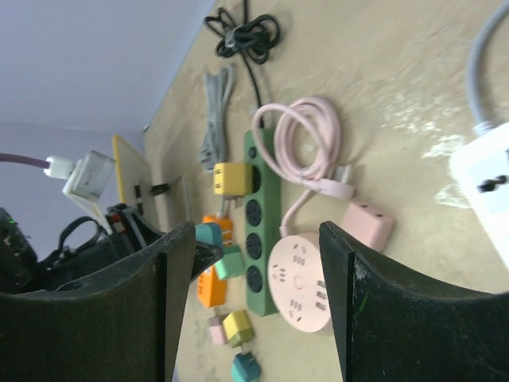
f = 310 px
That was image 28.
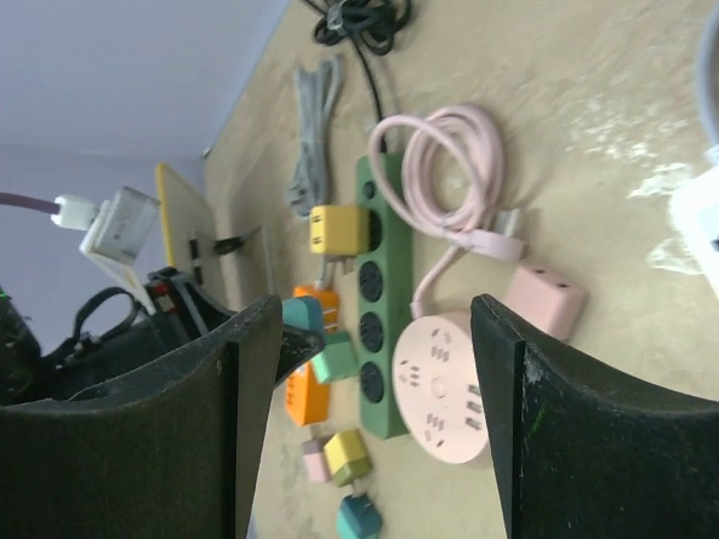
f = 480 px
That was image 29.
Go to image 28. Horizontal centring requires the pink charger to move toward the left.
